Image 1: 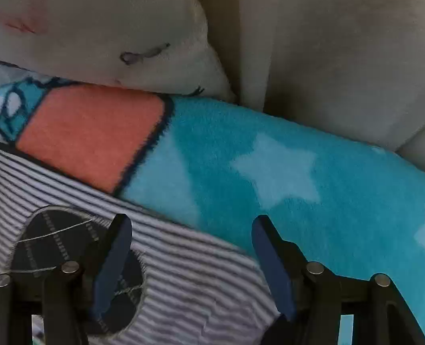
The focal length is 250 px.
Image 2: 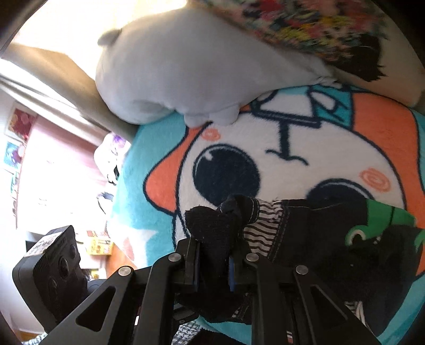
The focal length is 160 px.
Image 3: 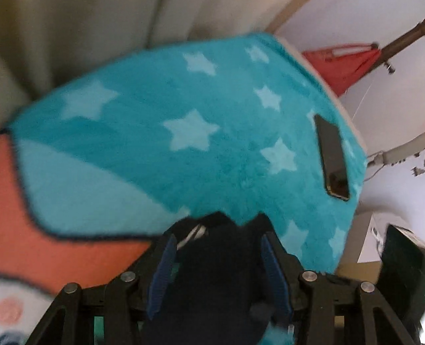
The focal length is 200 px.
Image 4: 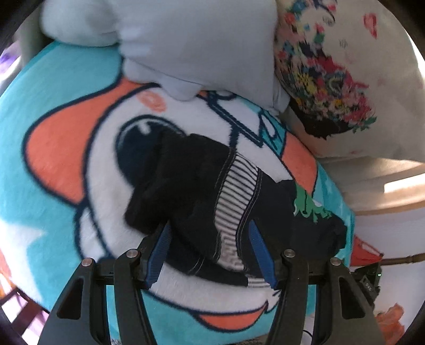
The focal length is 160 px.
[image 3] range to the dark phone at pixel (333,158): 30.9 cm
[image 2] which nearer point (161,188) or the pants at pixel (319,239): the pants at pixel (319,239)
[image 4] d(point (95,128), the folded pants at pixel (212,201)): 13.8 cm
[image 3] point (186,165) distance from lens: 19.0 cm
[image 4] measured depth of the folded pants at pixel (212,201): 15.1 cm
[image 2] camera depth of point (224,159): 22.6 cm
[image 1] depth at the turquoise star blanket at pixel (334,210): 14.0 cm
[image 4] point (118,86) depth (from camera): 14.2 cm
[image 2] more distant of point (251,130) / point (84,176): point (84,176)
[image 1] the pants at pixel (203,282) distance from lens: 13.0 cm
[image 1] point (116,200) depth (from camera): 14.9 cm
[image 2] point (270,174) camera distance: 18.8 cm
